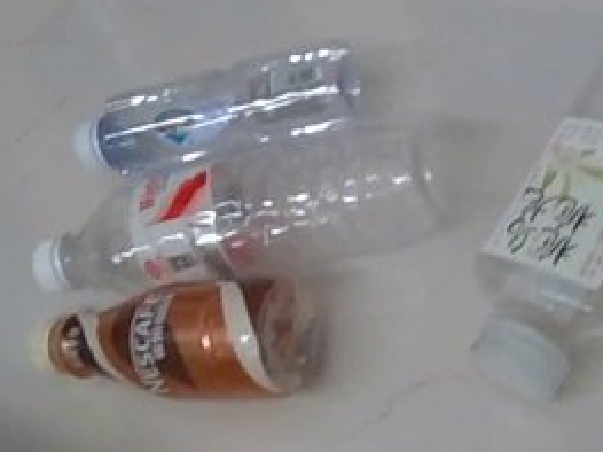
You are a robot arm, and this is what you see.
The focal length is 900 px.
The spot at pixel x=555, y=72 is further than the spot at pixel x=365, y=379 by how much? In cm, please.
Approx. 7 centimetres
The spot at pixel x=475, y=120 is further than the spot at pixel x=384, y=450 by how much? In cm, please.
Approx. 9 centimetres
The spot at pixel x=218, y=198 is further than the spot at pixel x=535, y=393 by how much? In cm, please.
Approx. 8 centimetres
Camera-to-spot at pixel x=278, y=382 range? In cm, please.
Approx. 41 centimetres
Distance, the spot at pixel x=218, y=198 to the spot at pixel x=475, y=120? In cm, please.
Approx. 15 centimetres
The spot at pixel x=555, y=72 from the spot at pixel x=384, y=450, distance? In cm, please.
Approx. 24 centimetres
